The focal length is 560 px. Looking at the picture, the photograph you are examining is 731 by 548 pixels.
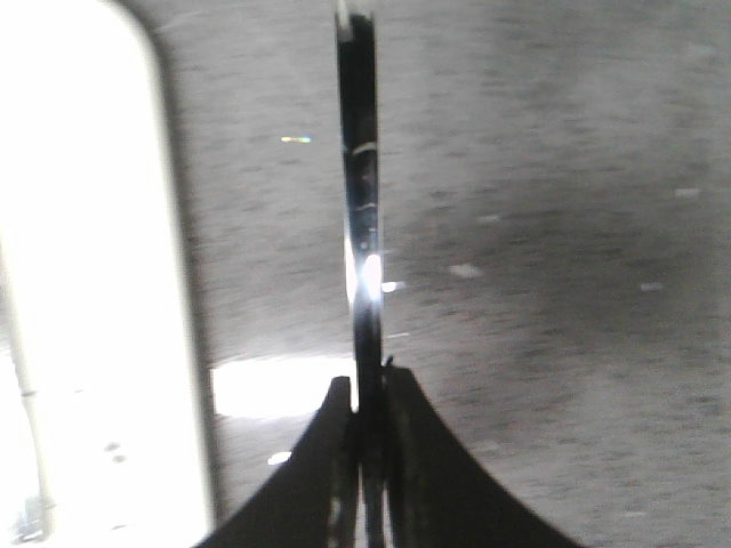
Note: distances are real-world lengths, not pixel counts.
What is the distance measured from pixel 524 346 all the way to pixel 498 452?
0.042 metres

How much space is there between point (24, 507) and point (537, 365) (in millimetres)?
217

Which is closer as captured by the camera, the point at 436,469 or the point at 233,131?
the point at 436,469

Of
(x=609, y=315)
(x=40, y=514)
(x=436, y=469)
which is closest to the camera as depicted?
(x=436, y=469)

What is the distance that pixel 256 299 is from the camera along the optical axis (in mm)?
224

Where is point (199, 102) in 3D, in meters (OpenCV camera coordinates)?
(-0.064, -0.062, 0.222)

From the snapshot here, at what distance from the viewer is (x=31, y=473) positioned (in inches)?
9.23

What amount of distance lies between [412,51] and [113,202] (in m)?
0.131

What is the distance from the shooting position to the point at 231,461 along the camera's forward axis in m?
0.228

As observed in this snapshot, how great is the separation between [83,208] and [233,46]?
88mm

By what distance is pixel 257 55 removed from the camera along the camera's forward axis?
0.219m

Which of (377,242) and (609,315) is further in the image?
(609,315)

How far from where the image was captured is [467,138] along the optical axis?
0.213m

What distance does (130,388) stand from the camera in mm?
229

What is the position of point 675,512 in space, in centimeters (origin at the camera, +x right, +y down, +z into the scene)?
(11.7, 9.4, 21.1)

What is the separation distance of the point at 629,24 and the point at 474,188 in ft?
0.263

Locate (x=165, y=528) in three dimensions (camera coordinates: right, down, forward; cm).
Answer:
(-8.0, 10.8, 22.9)

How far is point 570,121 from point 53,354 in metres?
0.223

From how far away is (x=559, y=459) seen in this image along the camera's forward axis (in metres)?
0.215

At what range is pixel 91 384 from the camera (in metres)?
0.230

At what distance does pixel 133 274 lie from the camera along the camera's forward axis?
226 mm

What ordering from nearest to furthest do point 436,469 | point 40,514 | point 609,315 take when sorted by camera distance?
point 436,469 < point 609,315 < point 40,514
